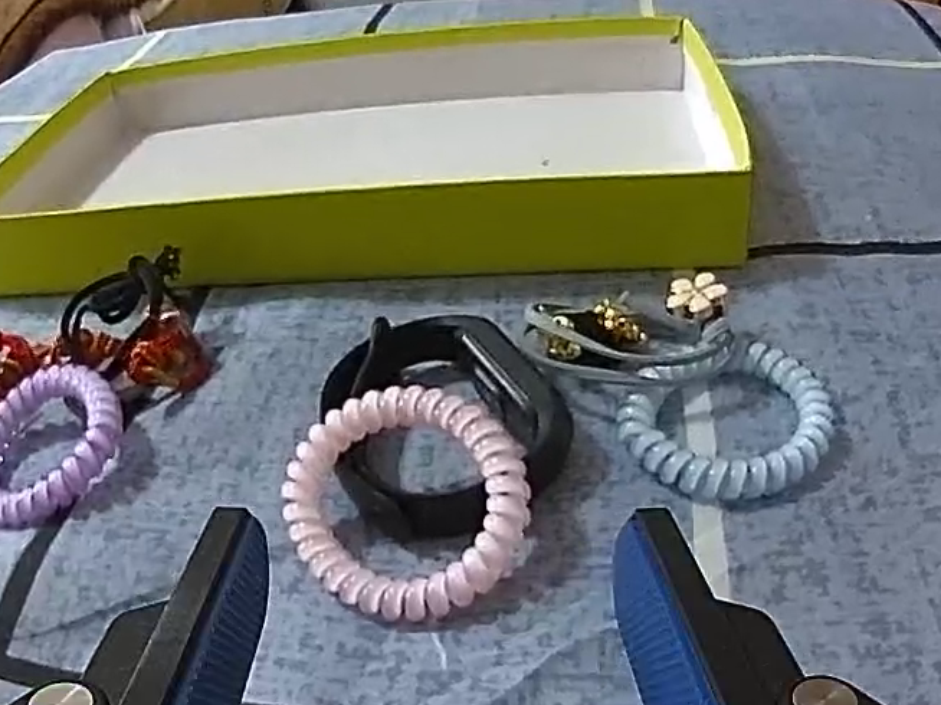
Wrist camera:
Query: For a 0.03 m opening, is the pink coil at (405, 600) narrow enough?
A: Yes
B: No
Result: B: No
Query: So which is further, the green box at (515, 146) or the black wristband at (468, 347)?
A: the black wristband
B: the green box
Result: B: the green box
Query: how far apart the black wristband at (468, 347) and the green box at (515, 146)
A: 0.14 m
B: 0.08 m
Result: A: 0.14 m
